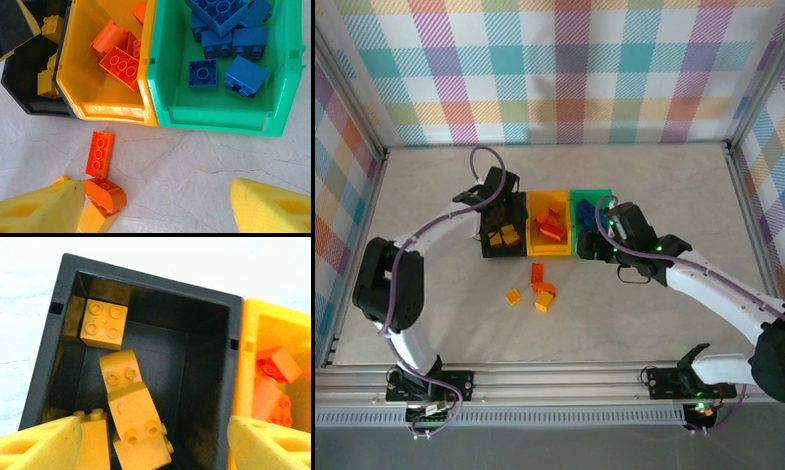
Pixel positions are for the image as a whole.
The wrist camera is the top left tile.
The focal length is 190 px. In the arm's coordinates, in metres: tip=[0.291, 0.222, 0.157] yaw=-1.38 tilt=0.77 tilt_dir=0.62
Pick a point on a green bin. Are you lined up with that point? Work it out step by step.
Green bin: pixel (218, 119)
Spot straight below the gripper: (202, 172)
Gap right in the image ≈ 0.026 m
Gap up in the image ≈ 0.053 m
Image right, in the arm's axes = (cos(yaw), sin(yaw)) = (cos(-1.38), sin(-1.38)) = (0.190, -0.982)
Image up, in the arm's axes = (-sin(yaw), cos(yaw)) = (0.982, 0.190)
Move = gap right × image right + gap up × image up = 0.026 × (0.190, -0.982) + 0.053 × (0.982, 0.190) = (0.057, -0.015) m
New position = tip + move = (0.291, 0.222) + (0.057, -0.015) = (0.348, 0.207) m
Distance to move = √(0.057² + (-0.015)²) = 0.059 m
Lined up (within 0.02 m)? 0.059 ≥ 0.02, so no
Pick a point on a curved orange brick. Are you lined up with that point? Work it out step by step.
Curved orange brick: pixel (104, 194)
Spot straight below the gripper: (202, 172)
Gap right in the image ≈ -0.115 m
Gap up in the image ≈ -0.026 m
Image right, in the arm's axes = (cos(yaw), sin(yaw)) = (cos(-1.38), sin(-1.38)) = (0.190, -0.982)
Image up, in the arm's axes = (-sin(yaw), cos(yaw)) = (0.982, 0.190)
Move = gap right × image right + gap up × image up = -0.115 × (0.190, -0.982) + (-0.026) × (0.982, 0.190) = (-0.047, 0.108) m
New position = tip + move = (0.291, 0.222) + (-0.047, 0.108) = (0.244, 0.330) m
Distance to move = √((-0.047)² + 0.108²) = 0.118 m
Lined up (within 0.02 m)? 0.118 ≥ 0.02, so no
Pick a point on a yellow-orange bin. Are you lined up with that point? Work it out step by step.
Yellow-orange bin: pixel (112, 111)
Spot straight below the gripper: (202, 172)
Gap right in the image ≈ -0.099 m
Gap up in the image ≈ 0.074 m
Image right, in the arm's axes = (cos(yaw), sin(yaw)) = (cos(-1.38), sin(-1.38)) = (0.190, -0.982)
Image up, in the arm's axes = (-sin(yaw), cos(yaw)) = (0.982, 0.190)
Move = gap right × image right + gap up × image up = -0.099 × (0.190, -0.982) + 0.074 × (0.982, 0.190) = (0.054, 0.111) m
New position = tip + move = (0.291, 0.222) + (0.054, 0.111) = (0.345, 0.333) m
Distance to move = √(0.054² + 0.111²) = 0.123 m
Lined up (within 0.02 m)? 0.123 ≥ 0.02, so no
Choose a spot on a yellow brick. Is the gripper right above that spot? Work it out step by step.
Yellow brick: pixel (92, 221)
Spot straight below the gripper: (202, 172)
Gap right in the image ≈ -0.133 m
Gap up in the image ≈ -0.058 m
Image right, in the arm's axes = (cos(yaw), sin(yaw)) = (cos(-1.38), sin(-1.38)) = (0.190, -0.982)
Image up, in the arm's axes = (-sin(yaw), cos(yaw)) = (0.982, 0.190)
Move = gap right × image right + gap up × image up = -0.133 × (0.190, -0.982) + (-0.058) × (0.982, 0.190) = (-0.082, 0.120) m
New position = tip + move = (0.291, 0.222) + (-0.082, 0.120) = (0.209, 0.342) m
Distance to move = √((-0.082)² + 0.120²) = 0.145 m
Lined up (within 0.02 m)? 0.145 ≥ 0.02, so no
